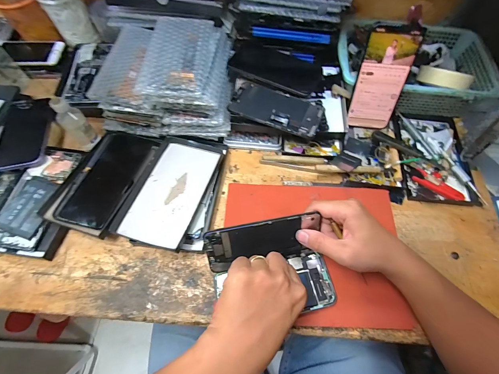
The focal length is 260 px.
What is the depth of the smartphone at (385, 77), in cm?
43.3
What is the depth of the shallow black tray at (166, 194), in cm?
39.6
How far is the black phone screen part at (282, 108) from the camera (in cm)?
42.1
